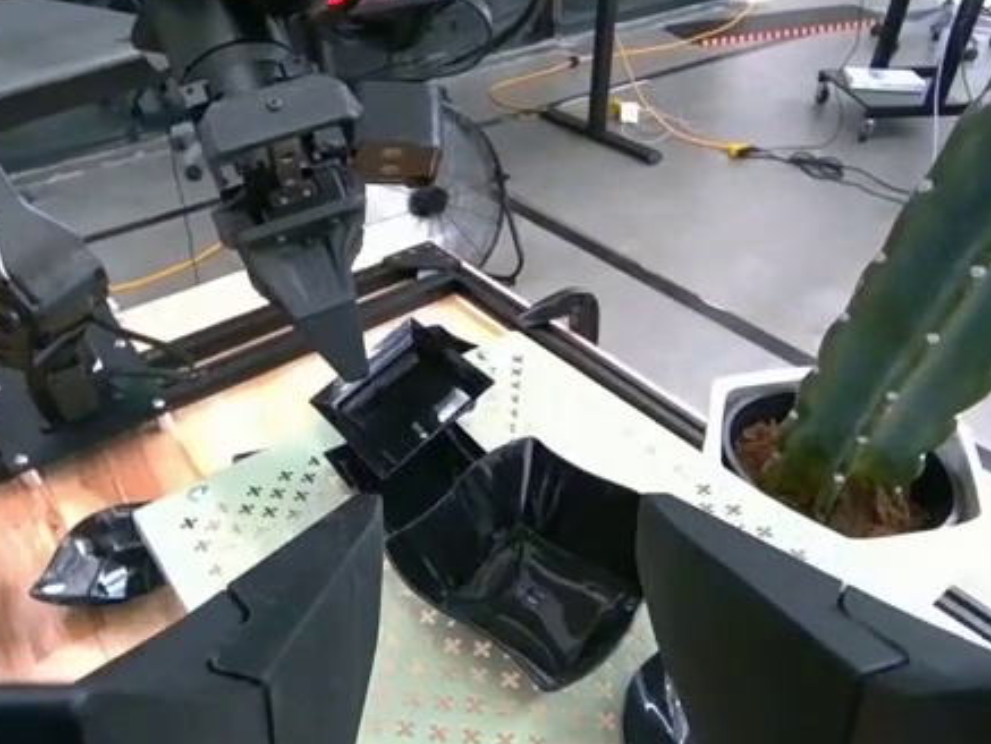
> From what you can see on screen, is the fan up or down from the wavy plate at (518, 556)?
up
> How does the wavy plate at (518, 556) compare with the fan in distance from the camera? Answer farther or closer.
closer
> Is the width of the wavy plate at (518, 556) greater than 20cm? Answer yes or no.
No.
